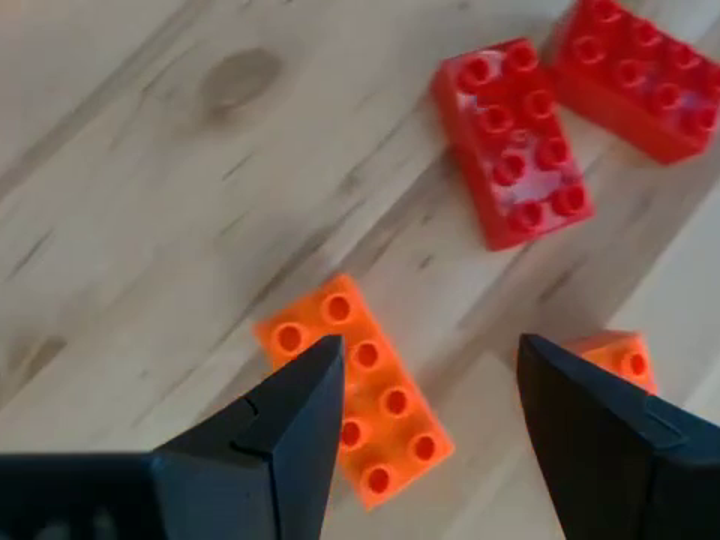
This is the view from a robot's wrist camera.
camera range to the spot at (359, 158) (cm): 16.5
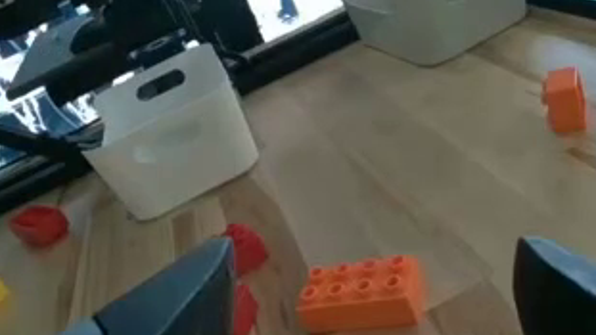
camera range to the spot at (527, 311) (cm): 9.9
